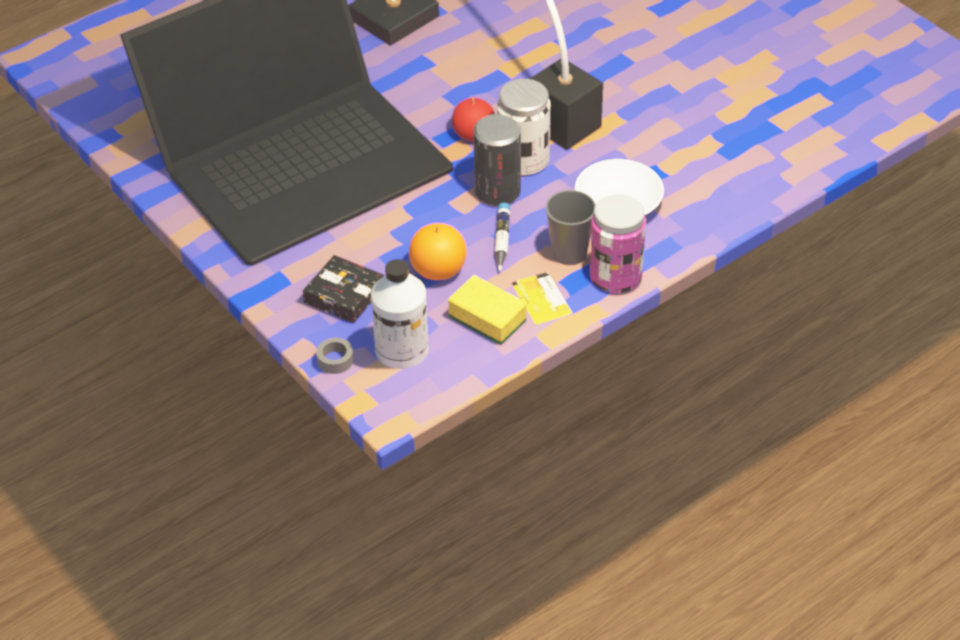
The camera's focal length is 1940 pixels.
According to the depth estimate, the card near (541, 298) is 2.62 m from the camera.
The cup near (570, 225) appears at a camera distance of 2.60 m.
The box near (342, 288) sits 2.60 m from the camera.
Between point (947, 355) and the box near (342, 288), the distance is 1.34 m.
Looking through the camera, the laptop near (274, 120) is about 2.86 m away.
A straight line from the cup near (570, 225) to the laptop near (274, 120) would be 0.53 m long.
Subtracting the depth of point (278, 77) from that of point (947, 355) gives 0.62 m.
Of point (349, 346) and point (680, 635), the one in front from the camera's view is point (349, 346).
